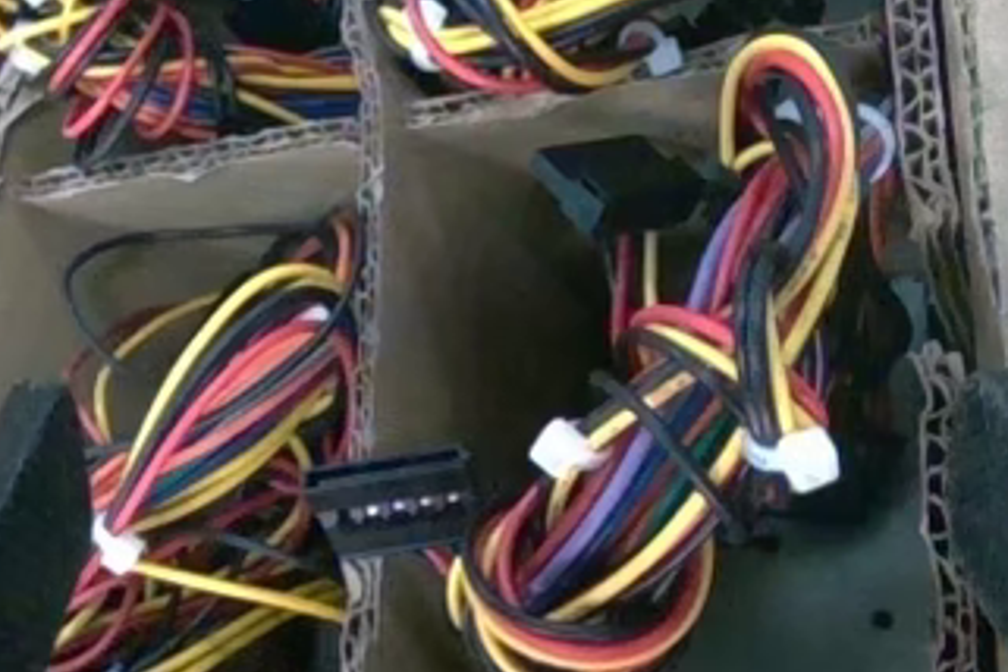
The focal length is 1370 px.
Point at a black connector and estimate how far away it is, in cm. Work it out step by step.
Location: (394, 500)
Opposite edges: (319, 518), (477, 491)
Span in the image = √((477 - 319)² + (518 - 491)²) = 160 px
Actual span ≈ 2.2 cm
Distance from the camera = focal length · actual span / span in the image = 1370 · 2.2 / 160 = 18.8 cm
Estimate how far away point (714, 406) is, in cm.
13.7
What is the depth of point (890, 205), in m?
0.168
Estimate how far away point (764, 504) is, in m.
0.136
